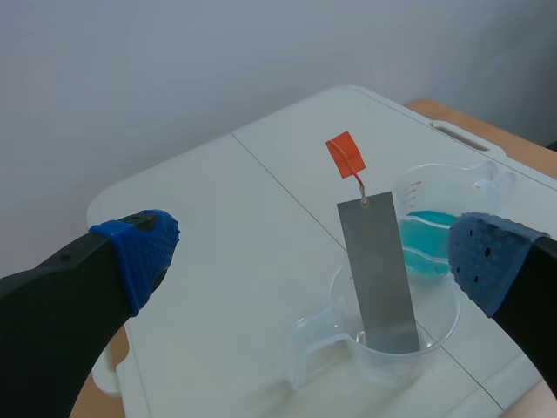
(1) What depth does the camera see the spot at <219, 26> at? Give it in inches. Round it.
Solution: Approx. 25 inches
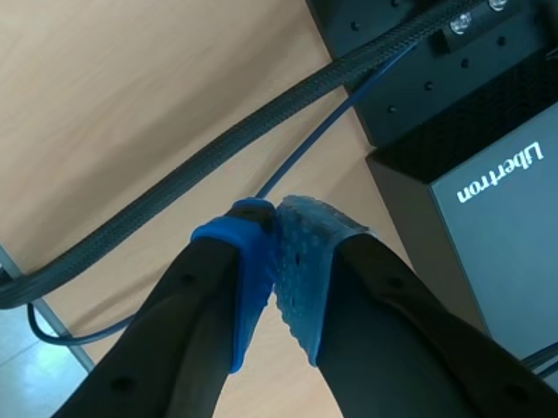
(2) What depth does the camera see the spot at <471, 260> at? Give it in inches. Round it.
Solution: Approx. 13 inches
